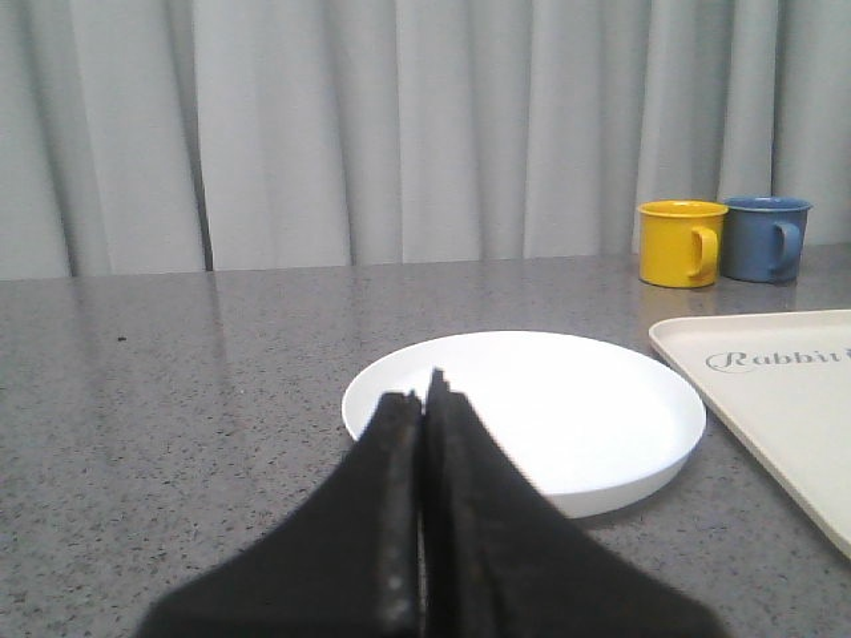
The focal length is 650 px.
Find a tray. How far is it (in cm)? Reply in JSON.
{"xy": [773, 372], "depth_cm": 40.2}
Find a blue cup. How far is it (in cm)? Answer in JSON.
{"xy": [763, 226], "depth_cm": 57.5}
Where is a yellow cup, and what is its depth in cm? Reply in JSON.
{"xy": [681, 229], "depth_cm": 56.7}
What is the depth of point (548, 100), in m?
0.673
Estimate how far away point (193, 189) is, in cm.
70.2
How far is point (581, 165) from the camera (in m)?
0.696
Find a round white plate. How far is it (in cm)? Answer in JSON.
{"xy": [599, 424], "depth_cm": 35.4}
